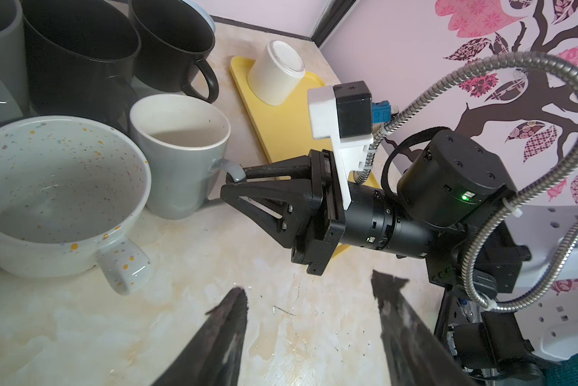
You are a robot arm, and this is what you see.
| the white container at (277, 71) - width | 8.0cm |
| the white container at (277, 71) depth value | 42.9cm |
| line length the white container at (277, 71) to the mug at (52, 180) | 31.3cm |
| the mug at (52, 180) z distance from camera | 22.0cm |
